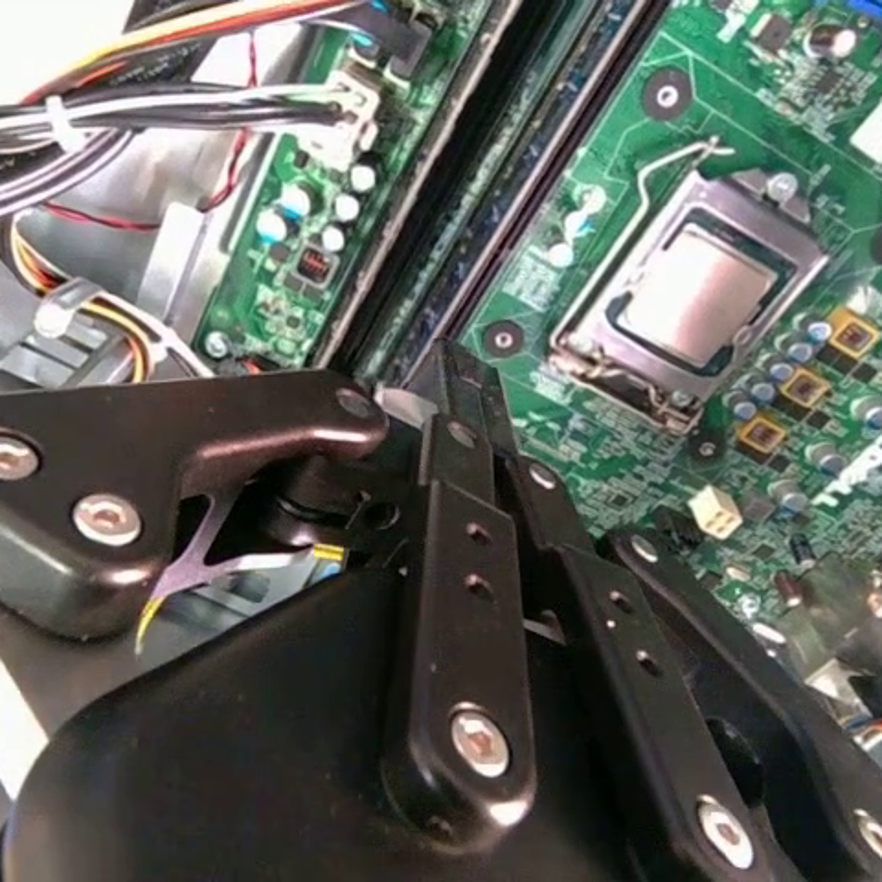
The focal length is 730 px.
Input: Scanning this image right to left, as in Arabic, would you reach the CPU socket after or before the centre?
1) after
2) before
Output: 2
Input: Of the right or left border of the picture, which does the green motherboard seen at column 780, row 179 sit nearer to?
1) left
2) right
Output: 2
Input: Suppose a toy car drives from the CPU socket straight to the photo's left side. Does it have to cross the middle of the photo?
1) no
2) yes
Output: 2
